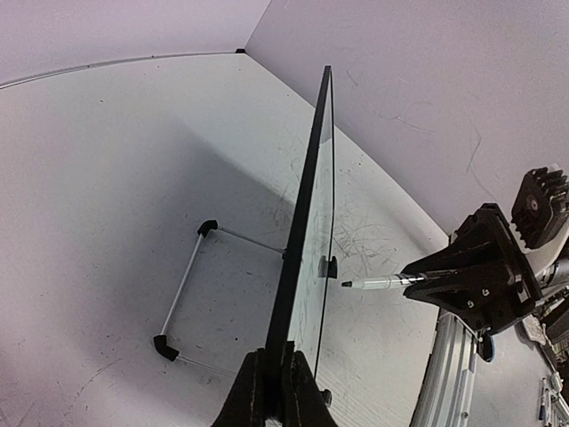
Q: Pixel (404, 367) is how far from the camera? Use cm. Return JSON.
A: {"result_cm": 34.1}
Q: Determine whether pixel (141, 197) or pixel (342, 232) is closer to the camera. Return JSON.
A: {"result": "pixel (141, 197)"}
Q: is pixel (213, 263) closer than 50 cm to the camera
Return JSON.
A: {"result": true}
Q: Report the depth value at pixel (108, 127). Use cm. Return JSON.
A: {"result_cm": 35.4}
Q: Could you work out the distance between pixel (141, 197) and pixel (388, 188)? Use cm. Return JSON.
A: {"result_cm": 50.9}
Q: What distance is pixel (340, 387) from the camera at? Use cm. Return JSON.
A: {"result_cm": 28.4}
Q: Camera-to-pixel (388, 188) range? Use cm. Return JSON.
A: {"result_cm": 63.6}
